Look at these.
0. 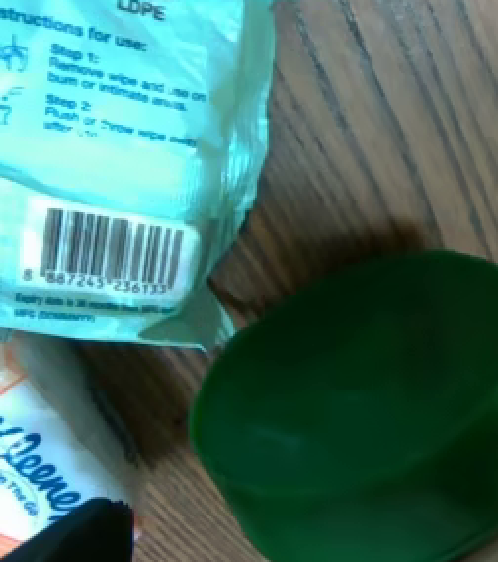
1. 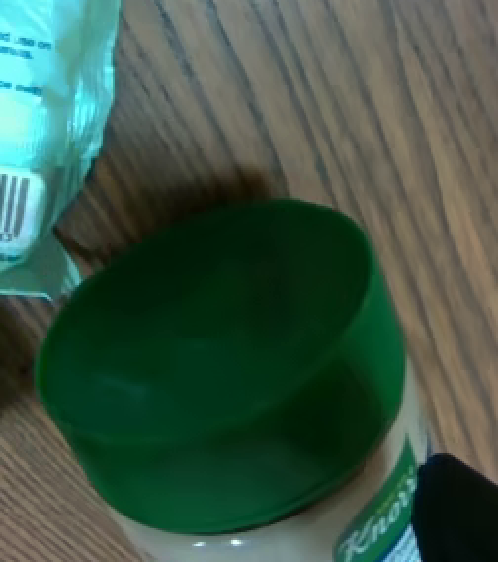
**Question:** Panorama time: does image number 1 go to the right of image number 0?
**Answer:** yes

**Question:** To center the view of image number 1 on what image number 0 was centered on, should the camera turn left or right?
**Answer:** left

